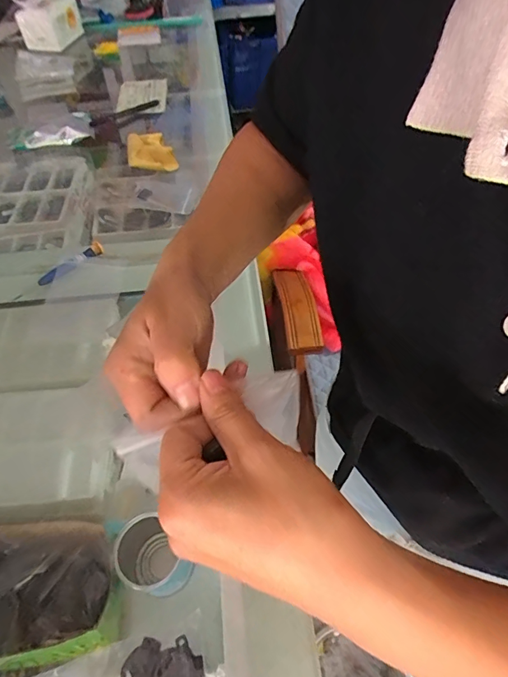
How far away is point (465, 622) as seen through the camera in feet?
0.456

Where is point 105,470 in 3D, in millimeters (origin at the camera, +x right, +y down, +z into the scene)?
(-211, 188, 605)

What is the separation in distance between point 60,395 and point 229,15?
170.7 centimetres

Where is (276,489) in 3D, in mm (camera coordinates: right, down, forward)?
(9, 58, 164)

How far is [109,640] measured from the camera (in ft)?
1.579

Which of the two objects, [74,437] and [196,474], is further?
[74,437]

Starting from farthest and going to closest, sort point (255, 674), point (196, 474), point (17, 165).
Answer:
point (17, 165) → point (255, 674) → point (196, 474)

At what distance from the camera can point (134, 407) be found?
0.674 ft

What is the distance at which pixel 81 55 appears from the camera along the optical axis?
40.27 inches

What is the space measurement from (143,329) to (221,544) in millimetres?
113

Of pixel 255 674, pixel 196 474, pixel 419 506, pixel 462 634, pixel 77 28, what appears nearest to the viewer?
pixel 462 634

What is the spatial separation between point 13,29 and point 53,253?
835mm

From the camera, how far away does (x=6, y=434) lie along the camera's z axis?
0.632 m

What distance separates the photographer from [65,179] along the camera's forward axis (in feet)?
2.661

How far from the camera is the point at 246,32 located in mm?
1750

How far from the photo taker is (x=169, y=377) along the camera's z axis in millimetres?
206

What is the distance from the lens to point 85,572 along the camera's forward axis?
0.527 metres

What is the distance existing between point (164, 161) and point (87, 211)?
22.4 cm

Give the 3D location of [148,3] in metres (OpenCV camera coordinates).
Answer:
(-0.270, -0.861, 1.092)

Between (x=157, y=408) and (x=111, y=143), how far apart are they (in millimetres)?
777

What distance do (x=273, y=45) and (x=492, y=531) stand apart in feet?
6.871

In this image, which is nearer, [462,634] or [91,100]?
[462,634]
